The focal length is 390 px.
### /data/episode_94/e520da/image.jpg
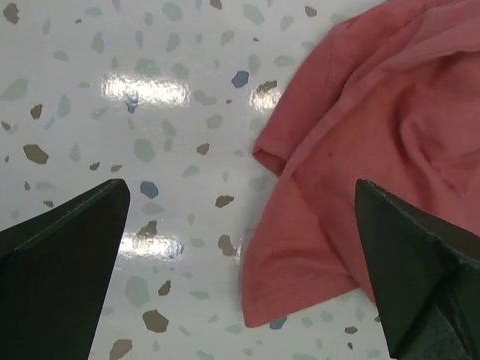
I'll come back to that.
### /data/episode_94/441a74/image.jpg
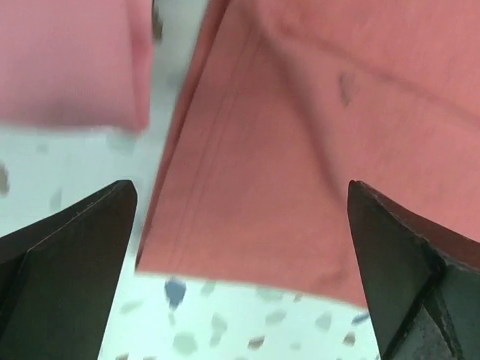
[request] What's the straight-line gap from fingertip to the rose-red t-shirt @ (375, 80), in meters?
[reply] 0.10
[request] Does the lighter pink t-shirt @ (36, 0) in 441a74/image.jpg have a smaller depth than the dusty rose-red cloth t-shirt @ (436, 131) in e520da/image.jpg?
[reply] yes
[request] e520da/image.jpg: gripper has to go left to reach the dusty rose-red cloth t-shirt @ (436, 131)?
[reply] no
